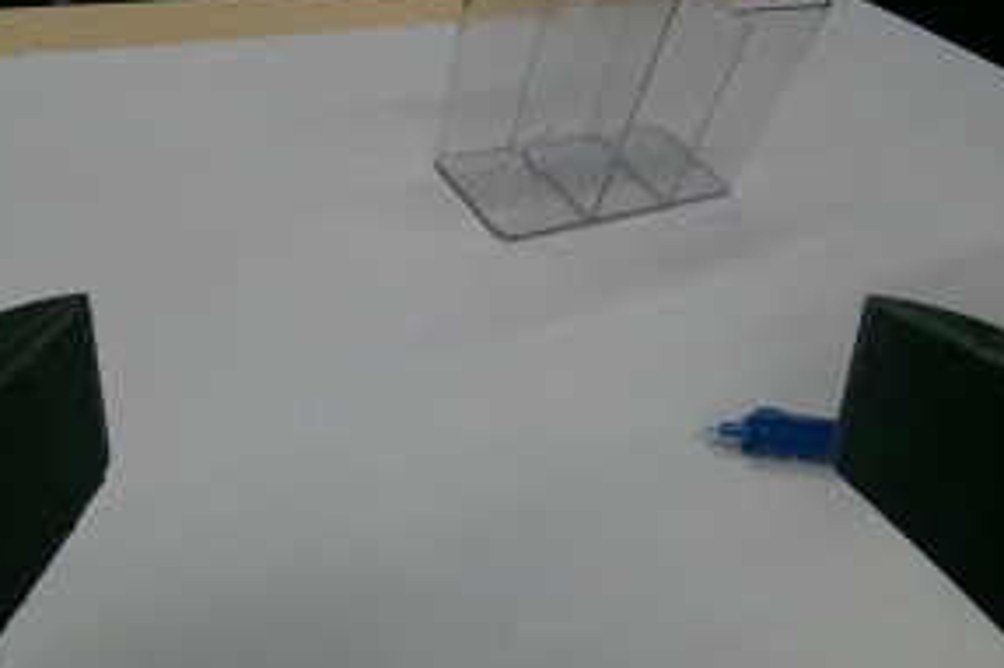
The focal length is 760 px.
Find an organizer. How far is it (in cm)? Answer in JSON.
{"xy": [620, 68], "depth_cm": 25.3}
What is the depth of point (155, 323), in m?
0.232
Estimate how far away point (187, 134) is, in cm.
31.0
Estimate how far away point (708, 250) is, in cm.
30.5
